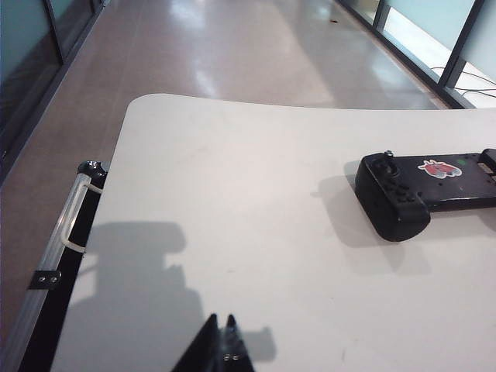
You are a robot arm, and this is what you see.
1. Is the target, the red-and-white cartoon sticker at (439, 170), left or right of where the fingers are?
Confirmed: right.
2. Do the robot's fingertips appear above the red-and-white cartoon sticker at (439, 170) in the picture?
No.
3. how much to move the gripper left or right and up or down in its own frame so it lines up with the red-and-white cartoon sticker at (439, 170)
It's 0.227 m right and 0.108 m down.
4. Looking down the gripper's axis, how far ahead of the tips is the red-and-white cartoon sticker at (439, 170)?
Approximately 0.316 m.
